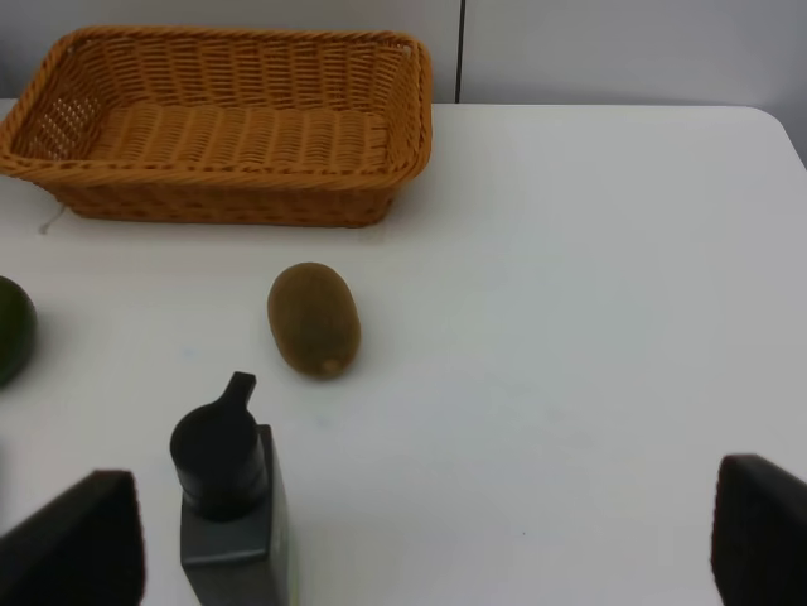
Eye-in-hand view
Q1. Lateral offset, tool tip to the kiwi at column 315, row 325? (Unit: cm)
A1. 5.3 cm to the left

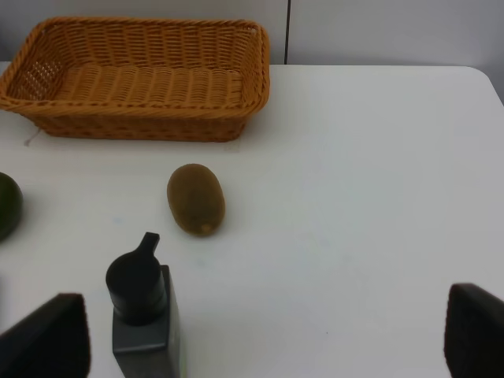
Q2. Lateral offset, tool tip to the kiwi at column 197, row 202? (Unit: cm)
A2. 5.3 cm to the left

